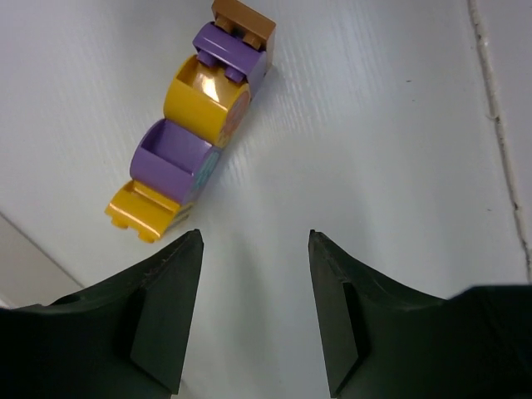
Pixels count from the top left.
The yellow lego near x=204, y=101 is out of line with the gripper, and to fix that it must be moved in the image to the right.
the on-screen vertical direction for getting the yellow lego near x=204, y=101 to the purple brick near x=174, y=162 is down
Centring the purple brick near x=174, y=162 horizontally in the photo means moving it to the right.
